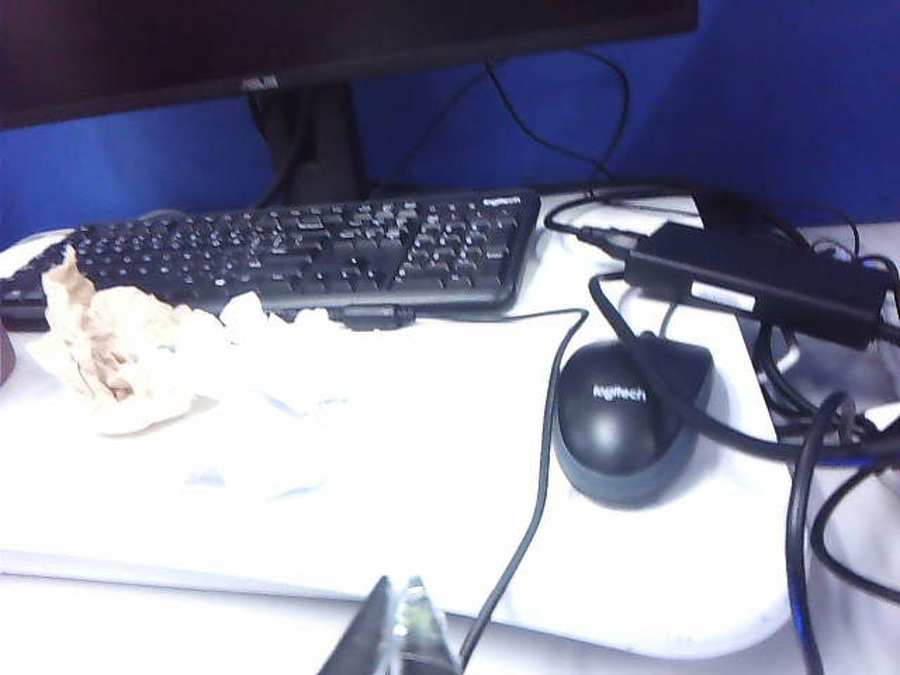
When the tan paper ball seen at (x=104, y=346) is moved to the power brick seen at (x=760, y=274), does it go right or left in the photo?
right
Against the tan paper ball seen at (x=104, y=346), is the black mouse seen at (x=618, y=414) positioned right or left in this shot?
right
Which is true of the tan paper ball seen at (x=104, y=346) compared with the black mouse seen at (x=618, y=414): it is farther from the camera, or it is closer to the camera?
farther
Is the black mouse seen at (x=618, y=414) down or up from the power brick seen at (x=760, y=274) as it appears in the image?
down
